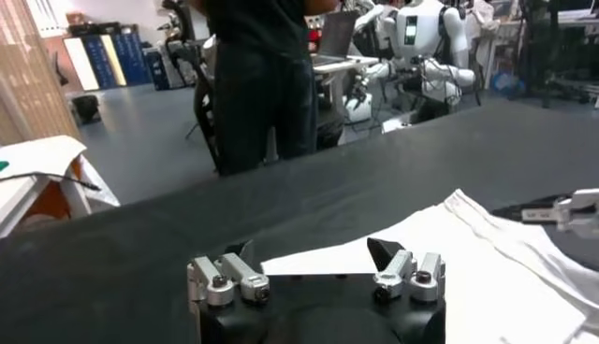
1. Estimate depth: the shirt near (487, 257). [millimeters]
approximately 329 mm
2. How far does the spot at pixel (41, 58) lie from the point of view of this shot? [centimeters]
approximately 189.4 cm
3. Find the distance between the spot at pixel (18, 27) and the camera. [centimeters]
approximately 178.5 cm
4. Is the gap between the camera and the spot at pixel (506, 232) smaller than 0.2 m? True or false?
false
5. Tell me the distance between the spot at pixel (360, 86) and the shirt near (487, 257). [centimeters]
approximately 187.9 cm
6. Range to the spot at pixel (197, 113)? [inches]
approximately 63.8 in
